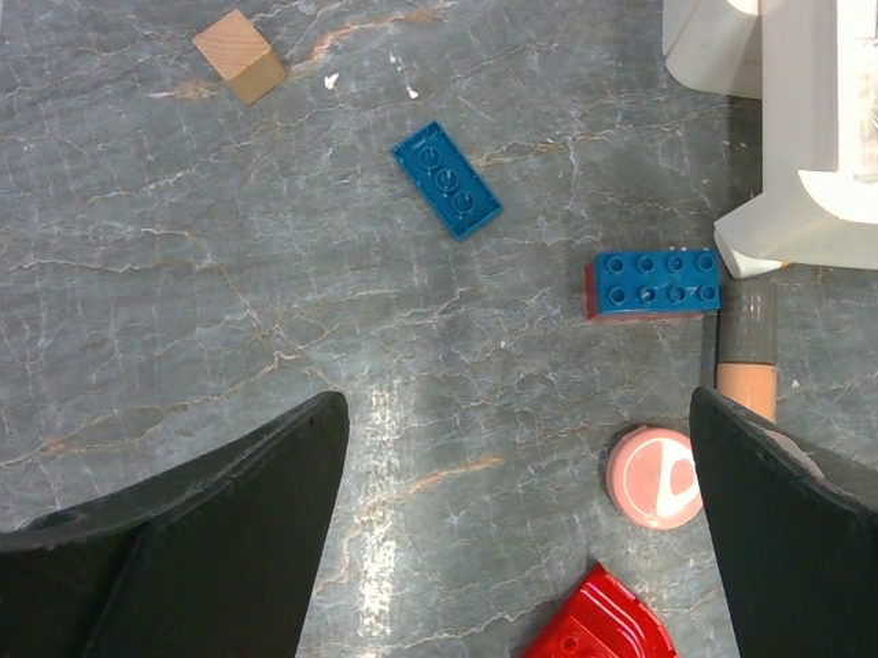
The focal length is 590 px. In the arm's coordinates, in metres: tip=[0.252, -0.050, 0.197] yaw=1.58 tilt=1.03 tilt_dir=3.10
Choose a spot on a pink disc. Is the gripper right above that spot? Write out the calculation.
Pink disc: at (653, 487)
Spot straight below the gripper: (492, 412)
Error right in the image ≈ 0.087 m
Error up in the image ≈ -0.040 m
Image right, in the arm's axes = (cos(yaw), sin(yaw)) = (cos(1.58), sin(1.58)) = (-0.009, 1.000)
Image up, in the arm's axes = (-sin(yaw), cos(yaw)) = (-1.000, -0.009)
Move = error right × image right + error up × image up = 0.087 × (-0.009, 1.000) + (-0.040) × (-1.000, -0.009) = (0.039, 0.087) m
Goal = tip + move = (0.252, -0.050) + (0.039, 0.087) = (0.291, 0.037) m
Length of the move = √(0.039² + 0.087²) = 0.095 m
Lined up (within 0.02 m)? 0.095 ≥ 0.02, so no
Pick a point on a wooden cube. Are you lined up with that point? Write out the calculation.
Wooden cube: at (233, 47)
Spot straight below the gripper: (492, 412)
Error right in the image ≈ -0.138 m
Error up in the image ≈ 0.193 m
Image right, in the arm's axes = (cos(yaw), sin(yaw)) = (cos(1.58), sin(1.58)) = (-0.009, 1.000)
Image up, in the arm's axes = (-sin(yaw), cos(yaw)) = (-1.000, -0.009)
Move = error right × image right + error up × image up = -0.138 × (-0.009, 1.000) + 0.193 × (-1.000, -0.009) = (-0.192, -0.140) m
Goal = tip + move = (0.252, -0.050) + (-0.192, -0.140) = (0.060, -0.190) m
Length of the move = √((-0.192)² + (-0.140)²) = 0.238 m
Lined up (within 0.02 m)? 0.238 ≥ 0.02, so no
